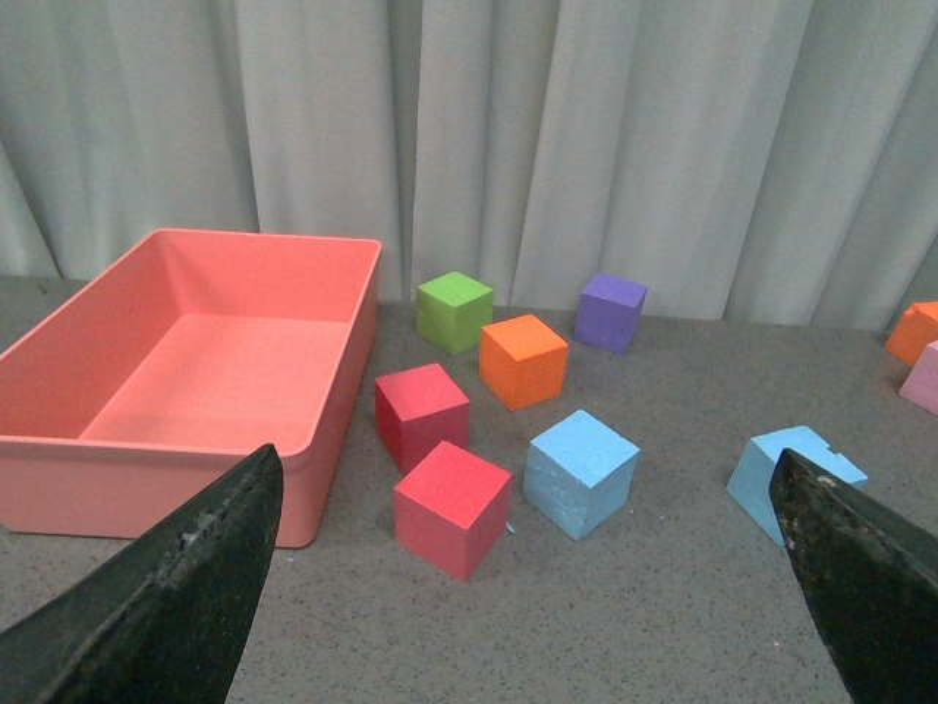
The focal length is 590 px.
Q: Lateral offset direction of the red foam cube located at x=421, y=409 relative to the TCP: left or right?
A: left
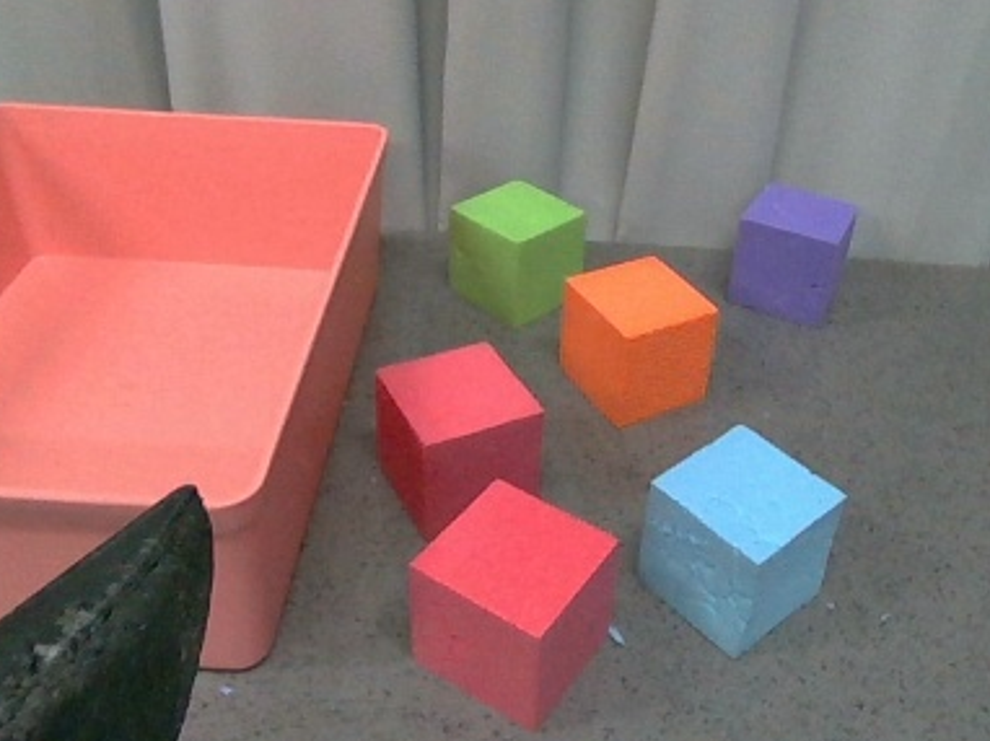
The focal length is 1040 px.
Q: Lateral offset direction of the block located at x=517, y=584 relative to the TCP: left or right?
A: left
